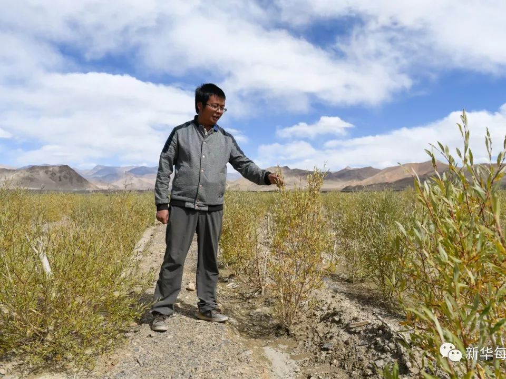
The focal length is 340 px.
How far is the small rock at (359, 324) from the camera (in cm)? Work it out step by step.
Edges: (348, 326), (371, 321)
Real size ≈ 23.1 cm
Apparent size = sqrt((371 - 348)^2 + (326 - 321)^2) = 24 px
Depth = focal length * real size / apparent size = 340 * 23.1 / 24 = 327.3 cm
